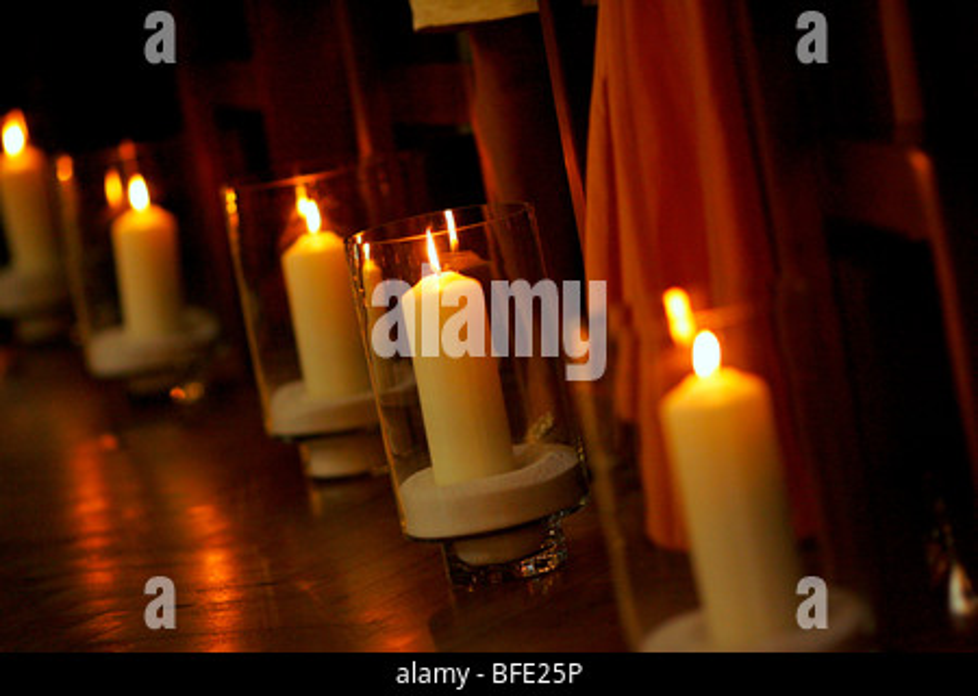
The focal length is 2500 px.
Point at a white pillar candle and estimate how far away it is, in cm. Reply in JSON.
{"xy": [733, 499], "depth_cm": 128.1}
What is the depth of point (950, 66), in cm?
149.1
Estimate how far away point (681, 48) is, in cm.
162.9
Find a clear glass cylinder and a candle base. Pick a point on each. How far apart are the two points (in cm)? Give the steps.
Clear glass cylinder: at (470, 388), depth: about 161.9 cm
Candle base: at (792, 640), depth: about 129.0 cm
Gap across the image: about 20.9 cm
Depth gap = 161.9 - 129.0 = 32.9 cm
Total distance = sqrt(gap across the image^2 + depth gap^2) = sqrt(20.9^2 + 32.9^2) = 39.0 cm
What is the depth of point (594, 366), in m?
1.359
